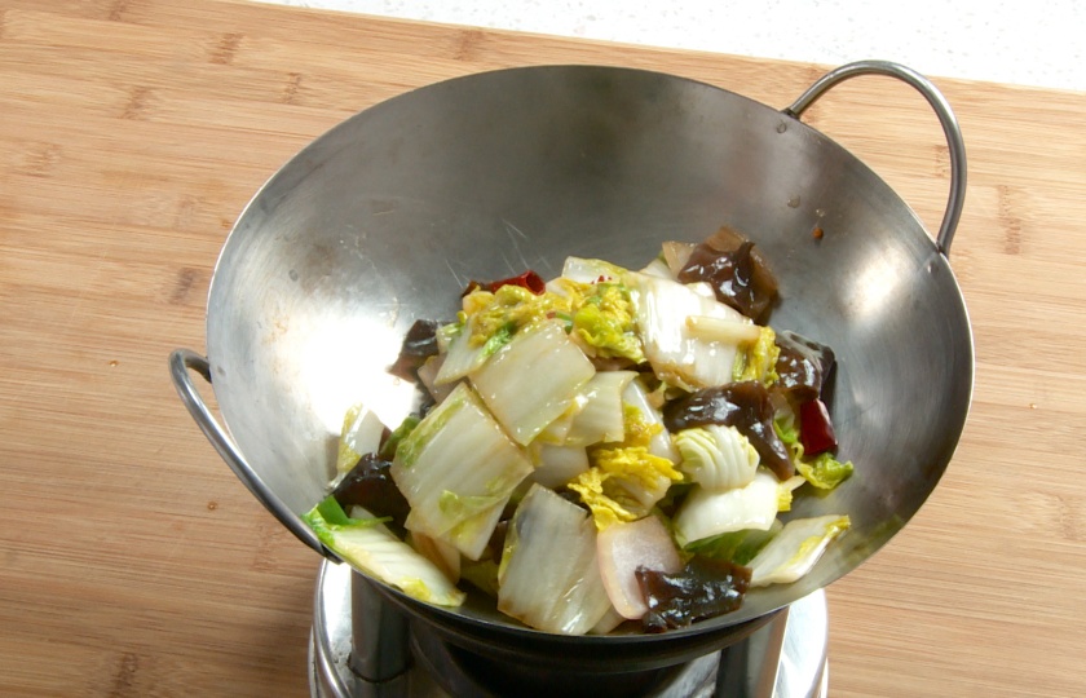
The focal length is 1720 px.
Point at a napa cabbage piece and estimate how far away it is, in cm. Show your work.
Location: (458, 472)
Endpoints: (457, 548), (462, 384)
Size in pixels = sqrt((462 - 457)^2 + (548 - 384)^2) = 164 px
Physical size ≈ 5.4 cm
Depth = focal length * physical size / size in pixels = 1720 * 5.4 / 164 = 56.6 cm
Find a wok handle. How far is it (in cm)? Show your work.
Location: (229, 447)
Endpoints: (170, 354), (335, 561)
Size in pixels = sqrt((335 - 170)^2 + (561 - 354)^2) = 265 px
Physical size ≈ 7.8 cm
Depth = focal length * physical size / size in pixels = 1720 * 7.8 / 265 = 50.6 cm
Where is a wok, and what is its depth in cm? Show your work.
Location: (585, 203)
Endpoints: (216, 281), (959, 294)
Size in pixels = sqrt((959 - 216)^2 + (294 - 281)^2) = 743 px
Physical size ≈ 27.4 cm
Depth = focal length * physical size / size in pixels = 1720 * 27.4 / 743 = 63.4 cm
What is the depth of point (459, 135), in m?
0.653
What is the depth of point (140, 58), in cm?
81.6
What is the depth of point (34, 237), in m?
0.747
